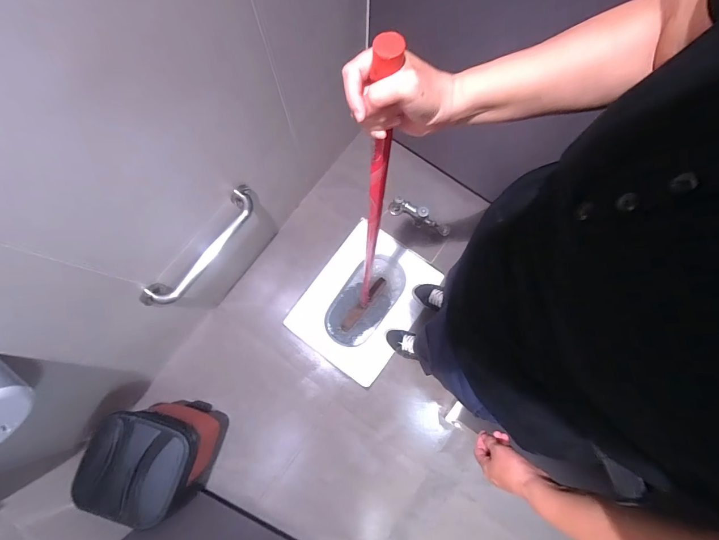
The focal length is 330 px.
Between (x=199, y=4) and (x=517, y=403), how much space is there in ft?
2.962

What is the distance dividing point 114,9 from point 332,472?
4.412 ft

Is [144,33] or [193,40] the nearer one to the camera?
[144,33]

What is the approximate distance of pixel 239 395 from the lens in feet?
4.080

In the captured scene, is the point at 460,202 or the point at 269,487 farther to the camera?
the point at 460,202

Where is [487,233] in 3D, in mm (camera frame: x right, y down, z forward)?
(152, -43, 394)

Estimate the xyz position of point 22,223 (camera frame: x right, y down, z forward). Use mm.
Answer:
(-664, -91, 656)

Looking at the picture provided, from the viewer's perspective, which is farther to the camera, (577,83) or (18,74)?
(18,74)

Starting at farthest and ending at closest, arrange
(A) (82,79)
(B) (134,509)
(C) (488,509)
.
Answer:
(C) (488,509), (B) (134,509), (A) (82,79)

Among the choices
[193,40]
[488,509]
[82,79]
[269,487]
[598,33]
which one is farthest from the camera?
[488,509]

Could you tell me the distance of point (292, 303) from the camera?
1.354 m

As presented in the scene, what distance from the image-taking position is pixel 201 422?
1161 millimetres

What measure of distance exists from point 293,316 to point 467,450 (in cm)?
85.0

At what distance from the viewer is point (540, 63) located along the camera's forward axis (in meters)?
0.316

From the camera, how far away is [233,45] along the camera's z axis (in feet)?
2.589

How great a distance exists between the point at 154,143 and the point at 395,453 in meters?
1.208

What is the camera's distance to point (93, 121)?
2.239ft

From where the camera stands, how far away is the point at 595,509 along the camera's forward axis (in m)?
0.365

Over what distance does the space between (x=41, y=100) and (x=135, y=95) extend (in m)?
0.165

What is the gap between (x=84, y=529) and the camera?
88.2 cm

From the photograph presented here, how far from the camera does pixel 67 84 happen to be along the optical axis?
2.033ft

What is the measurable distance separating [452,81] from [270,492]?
1321mm

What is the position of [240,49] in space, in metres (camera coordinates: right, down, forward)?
(-0.288, -0.534, 0.805)
